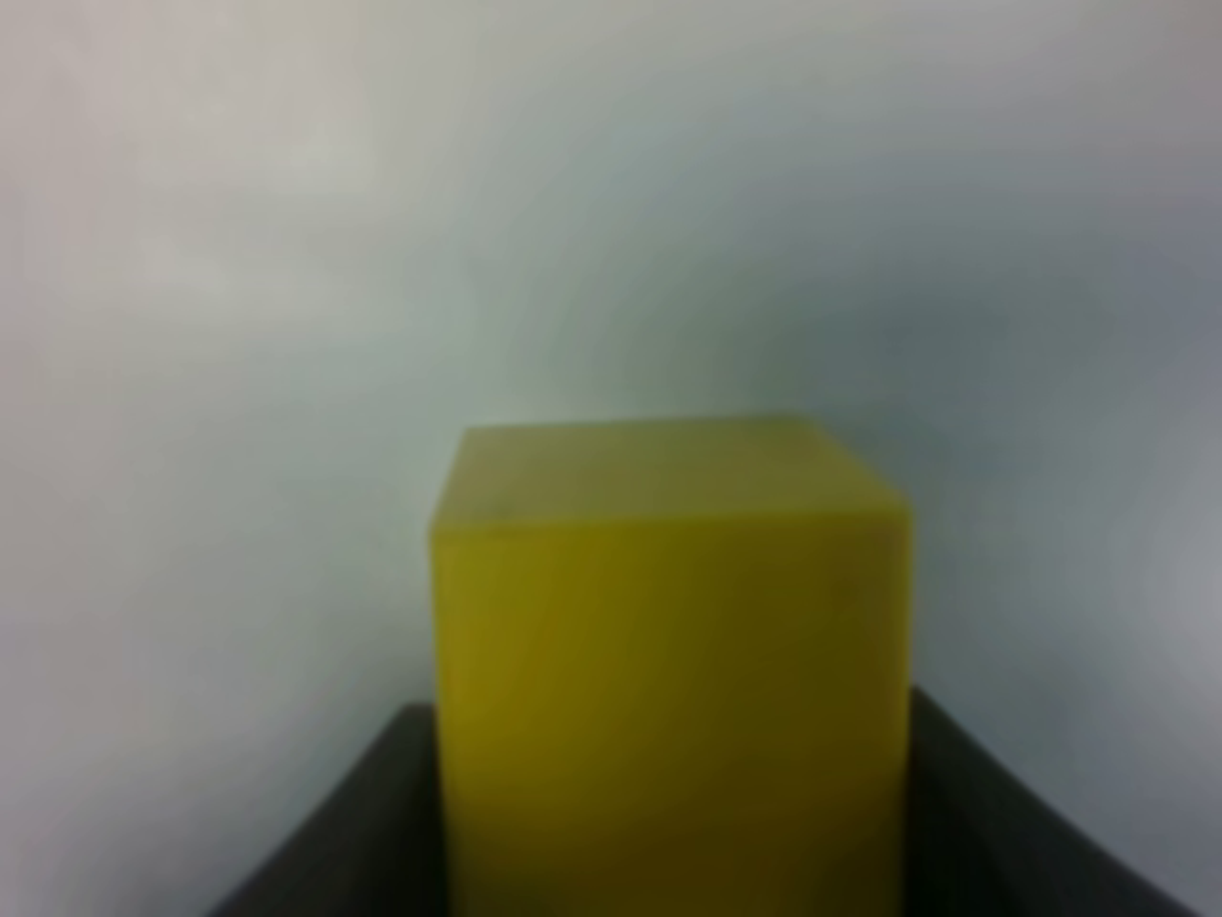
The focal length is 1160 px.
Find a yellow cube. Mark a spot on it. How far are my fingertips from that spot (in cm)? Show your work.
Where the fingertips would meet: pixel (639, 749), depth ≈ 12.0 cm
Yellow cube: pixel (673, 597), depth ≈ 10.1 cm
Ahead = object depth − fingertip depth = 10.1 − 12.0 = -1.9 cm
Right of the fingertips ≈ 0.3 cm
Down from the fingertips ≈ -1.8 cm
Straight-line distance = √(ahead² + right² + down²) = √((-1.9)² + 0.3² + (-1.8)²) = 2.6 cm
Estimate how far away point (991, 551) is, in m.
0.153
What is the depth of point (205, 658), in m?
0.143
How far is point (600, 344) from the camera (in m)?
0.140
